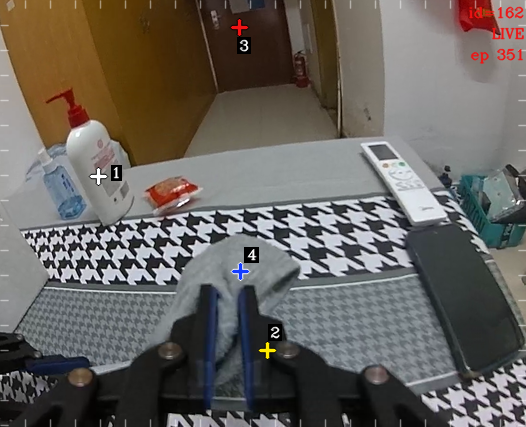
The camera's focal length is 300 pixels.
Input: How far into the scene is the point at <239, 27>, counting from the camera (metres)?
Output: 3.112m
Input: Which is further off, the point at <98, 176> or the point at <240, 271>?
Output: the point at <98, 176>
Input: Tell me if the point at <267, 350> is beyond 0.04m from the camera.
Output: yes
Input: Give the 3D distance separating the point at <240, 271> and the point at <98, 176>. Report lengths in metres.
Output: 0.295m
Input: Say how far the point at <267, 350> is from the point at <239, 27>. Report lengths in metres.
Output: 3.853m
